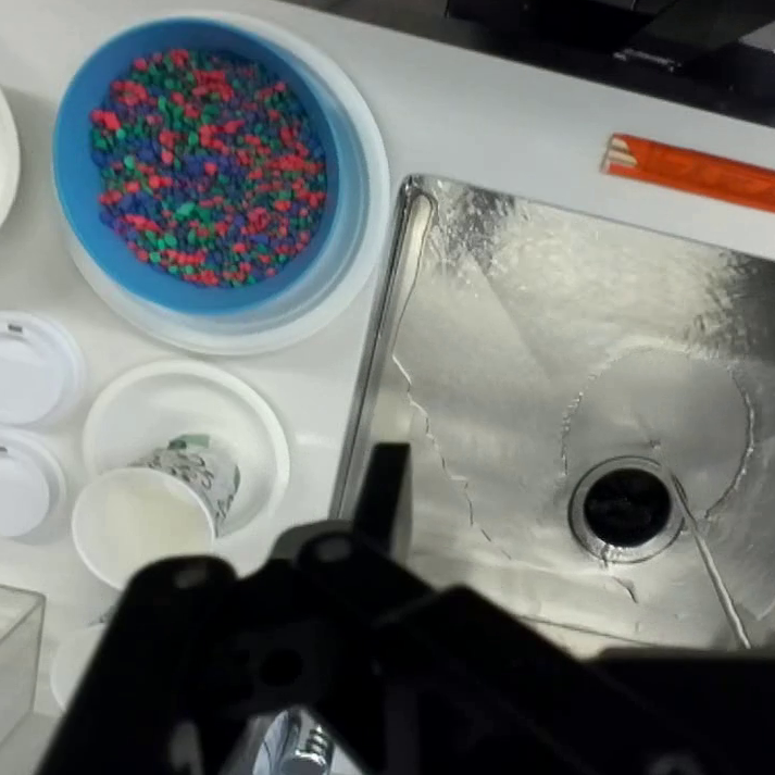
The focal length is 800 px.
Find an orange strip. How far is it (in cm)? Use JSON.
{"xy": [749, 185], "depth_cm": 55.7}
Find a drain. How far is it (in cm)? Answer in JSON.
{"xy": [623, 511], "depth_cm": 80.3}
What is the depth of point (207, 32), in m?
0.50
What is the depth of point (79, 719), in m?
0.08
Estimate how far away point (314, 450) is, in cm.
60.1
